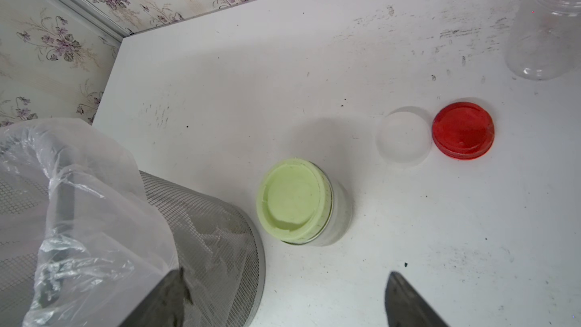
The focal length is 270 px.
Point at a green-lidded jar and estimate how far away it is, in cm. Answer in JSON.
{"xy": [302, 202], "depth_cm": 27.6}
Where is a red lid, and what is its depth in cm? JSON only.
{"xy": [462, 125], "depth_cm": 31.7}
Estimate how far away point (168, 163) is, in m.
0.540
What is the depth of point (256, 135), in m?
0.463
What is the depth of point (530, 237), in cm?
26.7
